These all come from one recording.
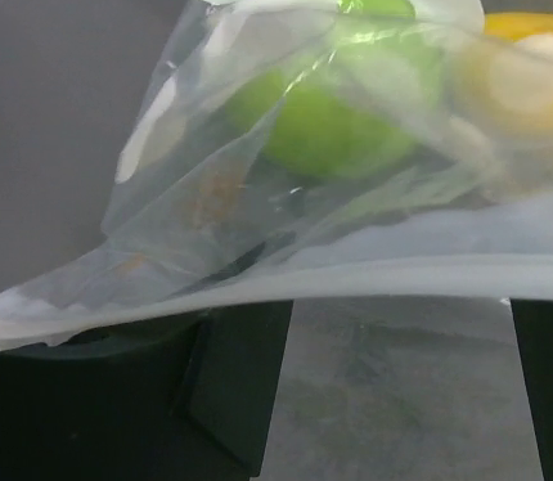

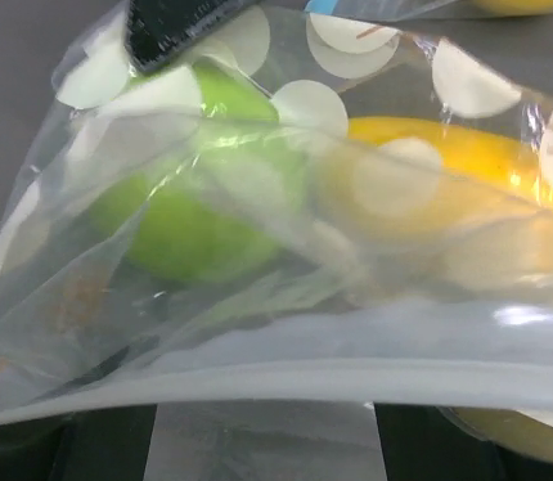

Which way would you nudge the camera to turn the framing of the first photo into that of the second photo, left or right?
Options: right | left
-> right
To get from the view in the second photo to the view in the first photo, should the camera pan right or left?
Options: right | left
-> left
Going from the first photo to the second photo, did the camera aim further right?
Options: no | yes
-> yes
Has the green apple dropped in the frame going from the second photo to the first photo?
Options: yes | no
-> no
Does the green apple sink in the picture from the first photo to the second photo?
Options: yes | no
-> yes
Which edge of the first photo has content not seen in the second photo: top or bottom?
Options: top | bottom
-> bottom
